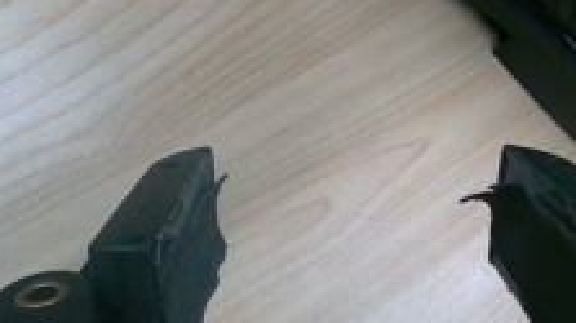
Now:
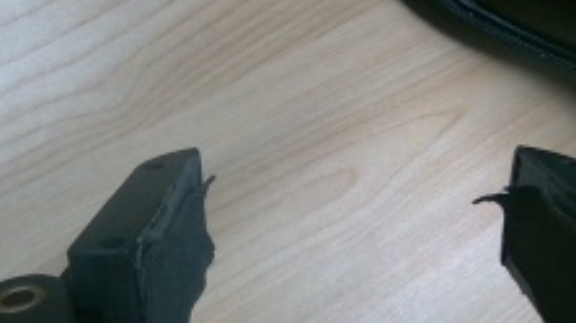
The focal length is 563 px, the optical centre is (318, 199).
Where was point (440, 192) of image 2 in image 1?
[410, 218]
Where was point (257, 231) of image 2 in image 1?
[237, 260]
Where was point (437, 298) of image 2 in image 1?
[411, 318]
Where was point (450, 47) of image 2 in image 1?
[414, 83]
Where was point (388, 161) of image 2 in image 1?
[359, 191]
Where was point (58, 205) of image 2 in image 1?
[52, 243]
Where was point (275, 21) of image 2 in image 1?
[249, 67]
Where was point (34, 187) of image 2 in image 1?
[31, 227]
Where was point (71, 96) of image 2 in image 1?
[63, 144]
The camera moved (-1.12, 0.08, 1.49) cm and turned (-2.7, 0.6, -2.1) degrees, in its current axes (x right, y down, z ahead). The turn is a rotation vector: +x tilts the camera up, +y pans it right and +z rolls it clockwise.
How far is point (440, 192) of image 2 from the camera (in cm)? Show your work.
In image 1: (410, 218)
Lens distortion: small
Without the rotation = (410, 218) rotated by (2.7, -0.6, 2.1) degrees = (404, 195)
Shift in x = 404 - 440 = -36 px
Pixels from centre = 404 - 318 = 86 px
Depth = (focal length · move right - pixels from centre · move ahead) / shift = (563 · (-1.12) - 86 · 1.49) / (-36) = (-630.56 - 128.14) / (-36) = -758.7 / (-36) = 21.1 cm
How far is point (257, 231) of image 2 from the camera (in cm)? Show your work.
In image 1: (237, 260)
Lens distortion: small
Without the rotation = (237, 260) rotated by (2.7, -0.6, 2.1) degrees = (230, 230)
Shift in x = 230 - 257 = -27 px
Pixels from centre = 230 - 318 = -88 px
Depth = (focal length · move right - pixels from centre · move ahead) / shift = (563 · (-1.12) - (-88) · 1.49) / (-27) = (-630.56 - (-131.12)) / (-27) = -499.44 / (-27) = 18.5 cm
